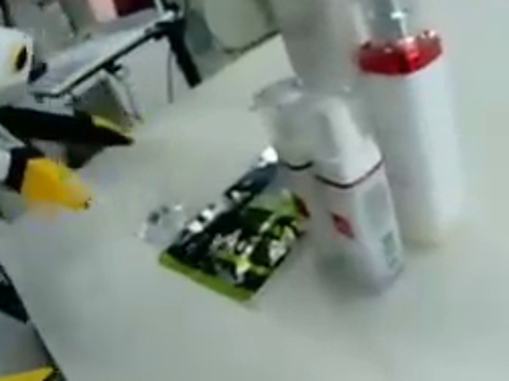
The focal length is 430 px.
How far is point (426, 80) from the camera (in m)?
0.199
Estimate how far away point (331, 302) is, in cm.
24.9
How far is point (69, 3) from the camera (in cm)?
386.0
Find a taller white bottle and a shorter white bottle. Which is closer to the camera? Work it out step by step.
Taller white bottle: pixel (404, 86), depth ≈ 19.9 cm
Shorter white bottle: pixel (359, 238), depth ≈ 22.0 cm
Comparison: 19.9 < 22.0
Closer: taller white bottle
